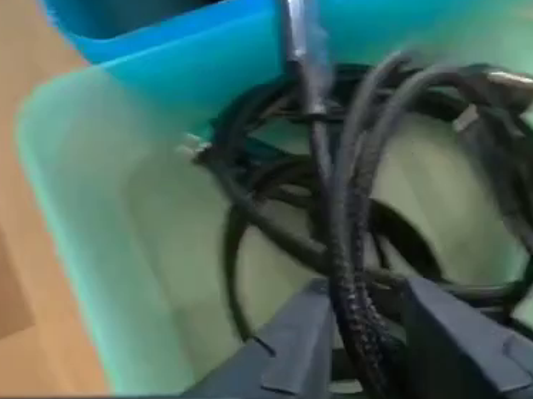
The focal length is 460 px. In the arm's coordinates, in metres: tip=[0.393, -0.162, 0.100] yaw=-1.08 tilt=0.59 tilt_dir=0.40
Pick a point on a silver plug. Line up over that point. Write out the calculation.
Silver plug: at (295, 17)
Going straight down, the gripper lands at: (374, 294)
Offset right in the image ≈ -0.020 m
Offset up in the image ≈ 0.082 m
Image right, in the arm's axes = (cos(yaw), sin(yaw)) = (cos(-1.08), sin(-1.08)) = (0.471, -0.882)
Image up, in the arm's axes = (-sin(yaw), cos(yaw)) = (0.882, 0.471)
Move = offset right × image right + offset up × image up = -0.020 × (0.471, -0.882) + 0.082 × (0.882, 0.471) = (0.063, 0.056) m
New position = tip + move = (0.393, -0.162) + (0.063, 0.056) = (0.456, -0.106) m
Distance to move = √(0.063² + 0.056²) = 0.084 m
Lined up already (within 0.02 m)? 0.084 ≥ 0.02, so no
